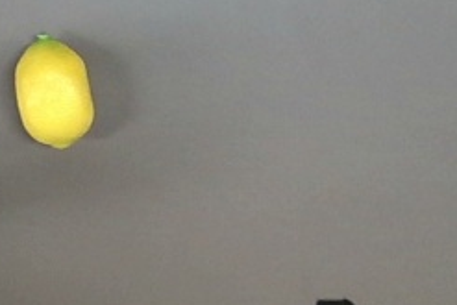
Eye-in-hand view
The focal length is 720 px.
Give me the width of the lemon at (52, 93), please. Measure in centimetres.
5.5 centimetres
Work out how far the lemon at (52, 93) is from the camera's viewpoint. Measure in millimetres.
It's about 539 millimetres away.
